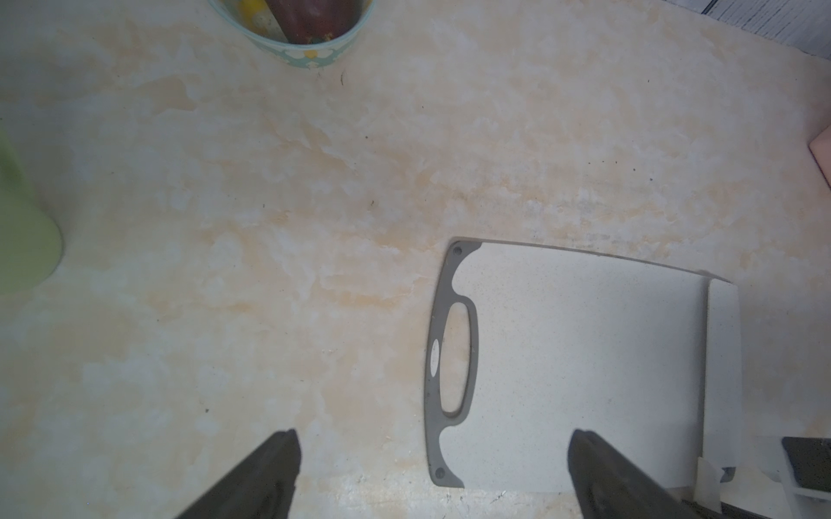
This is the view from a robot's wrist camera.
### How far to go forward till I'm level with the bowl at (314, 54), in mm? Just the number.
186

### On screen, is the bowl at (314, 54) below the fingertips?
no

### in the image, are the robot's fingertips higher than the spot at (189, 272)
no

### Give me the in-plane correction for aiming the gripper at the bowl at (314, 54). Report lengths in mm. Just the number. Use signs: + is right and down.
-76, -123

